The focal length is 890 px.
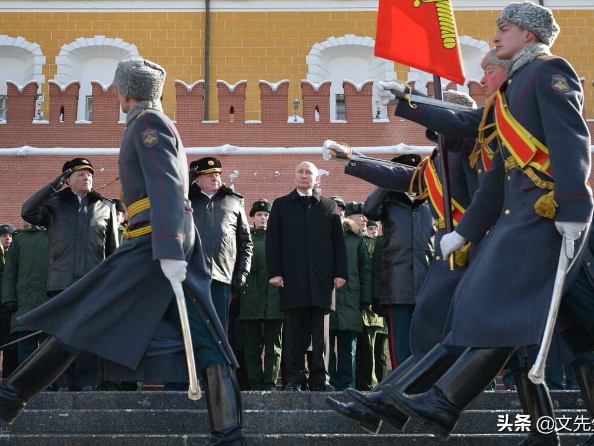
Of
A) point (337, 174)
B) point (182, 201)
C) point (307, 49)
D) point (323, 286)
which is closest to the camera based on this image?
point (182, 201)

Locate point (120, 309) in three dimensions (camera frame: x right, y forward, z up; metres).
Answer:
(-0.91, 4.59, -0.45)

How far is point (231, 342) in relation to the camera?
30.3 ft

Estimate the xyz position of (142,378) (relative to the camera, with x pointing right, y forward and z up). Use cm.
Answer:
(-80, 458, -80)

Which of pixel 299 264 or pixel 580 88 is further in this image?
pixel 299 264

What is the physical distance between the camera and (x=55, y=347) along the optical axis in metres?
4.57

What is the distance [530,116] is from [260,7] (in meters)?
19.9

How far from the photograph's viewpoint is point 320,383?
757 centimetres

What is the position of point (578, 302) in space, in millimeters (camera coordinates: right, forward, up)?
(1396, 4395, -394)

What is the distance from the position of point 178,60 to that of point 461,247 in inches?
750

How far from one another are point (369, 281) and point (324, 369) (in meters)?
1.62

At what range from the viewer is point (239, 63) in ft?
74.8

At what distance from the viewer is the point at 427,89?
57.4 feet

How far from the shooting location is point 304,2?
77.6 ft

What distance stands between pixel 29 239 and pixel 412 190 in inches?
193

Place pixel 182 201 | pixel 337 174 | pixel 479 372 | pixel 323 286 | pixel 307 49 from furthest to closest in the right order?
pixel 307 49, pixel 337 174, pixel 323 286, pixel 182 201, pixel 479 372

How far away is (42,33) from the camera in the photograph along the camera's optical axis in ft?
75.8

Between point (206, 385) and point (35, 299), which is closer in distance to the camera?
point (206, 385)

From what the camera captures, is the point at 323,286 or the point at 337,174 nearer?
the point at 323,286

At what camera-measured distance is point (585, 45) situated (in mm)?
22970

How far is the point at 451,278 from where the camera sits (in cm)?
483

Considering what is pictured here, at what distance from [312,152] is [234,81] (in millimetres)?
6479

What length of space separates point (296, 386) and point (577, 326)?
3.44 m
